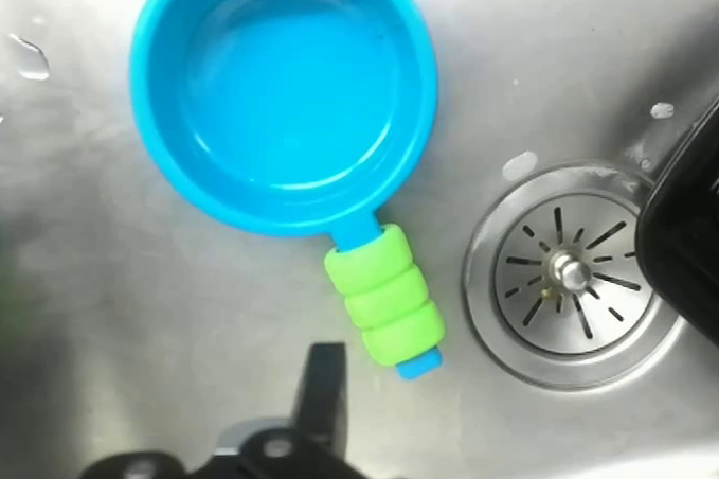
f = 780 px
Who is nearer to the camera, the bright green grip at pixel [374, 272] or the drain at pixel [572, 320]? Answer: Comparing the bright green grip at pixel [374, 272] with the drain at pixel [572, 320], the nearer to the camera is the bright green grip.
is the bright green grip at pixel [374, 272] thinner than 7.1 cm across Answer: Yes.
Please give distance of the drain at pixel [572, 320] from the bright green grip at pixel [374, 272]. Use centimetres. Answer: The Euclidean distance from the drain at pixel [572, 320] to the bright green grip at pixel [374, 272] measures 11.2 cm.
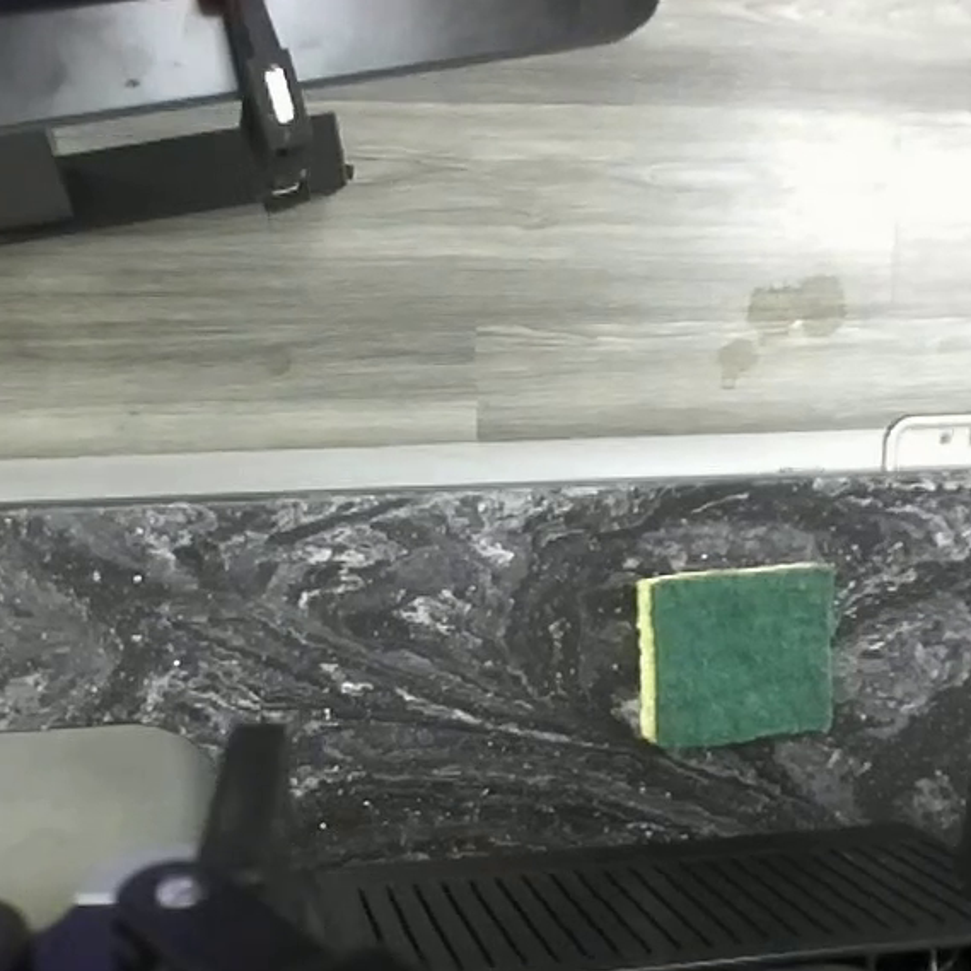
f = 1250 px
is the sponge at pixel [736, 625] thinner than 5.7 cm across Answer: No.
